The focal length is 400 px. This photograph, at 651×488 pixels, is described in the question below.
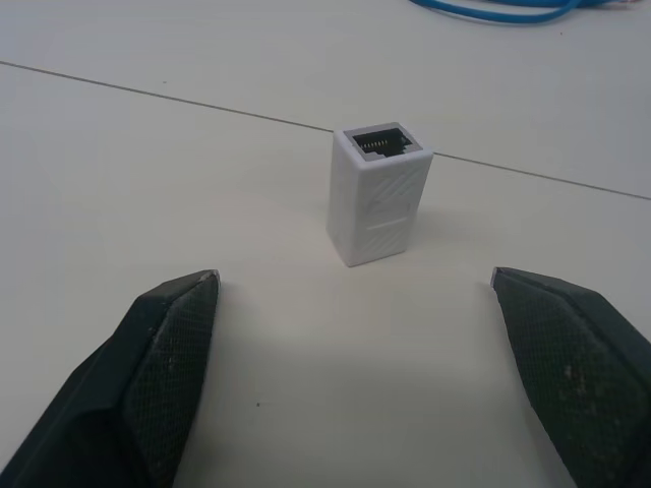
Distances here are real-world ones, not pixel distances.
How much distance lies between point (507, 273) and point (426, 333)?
0.087 feet

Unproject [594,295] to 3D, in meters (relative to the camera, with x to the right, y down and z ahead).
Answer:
(0.049, 0.009, 0.072)

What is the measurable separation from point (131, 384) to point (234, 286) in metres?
0.057

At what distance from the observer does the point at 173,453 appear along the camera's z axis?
70 millimetres

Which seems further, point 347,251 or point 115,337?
point 347,251

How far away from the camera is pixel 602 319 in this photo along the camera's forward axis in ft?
0.217

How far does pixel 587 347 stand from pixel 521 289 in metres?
0.023

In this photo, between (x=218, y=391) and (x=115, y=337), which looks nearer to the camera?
(x=115, y=337)

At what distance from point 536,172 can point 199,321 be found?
5.55 inches

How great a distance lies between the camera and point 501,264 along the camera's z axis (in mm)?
124

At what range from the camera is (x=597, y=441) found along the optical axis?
63 millimetres

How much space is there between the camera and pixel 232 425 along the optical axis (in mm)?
89

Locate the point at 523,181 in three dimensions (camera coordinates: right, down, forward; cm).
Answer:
(7.6, -2.5, 15.4)

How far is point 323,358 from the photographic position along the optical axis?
0.334 ft

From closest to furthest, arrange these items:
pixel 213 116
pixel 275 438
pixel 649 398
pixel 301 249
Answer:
pixel 649 398, pixel 275 438, pixel 301 249, pixel 213 116

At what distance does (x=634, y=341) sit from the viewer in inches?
2.43

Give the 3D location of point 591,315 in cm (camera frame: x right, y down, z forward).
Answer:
(4.5, 1.2, 6.7)

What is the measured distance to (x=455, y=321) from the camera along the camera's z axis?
0.364 feet

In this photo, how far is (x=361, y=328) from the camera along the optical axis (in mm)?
108

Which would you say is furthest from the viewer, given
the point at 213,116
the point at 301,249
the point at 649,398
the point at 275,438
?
the point at 213,116

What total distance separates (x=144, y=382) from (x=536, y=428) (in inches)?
3.36

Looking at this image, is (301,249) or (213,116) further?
(213,116)
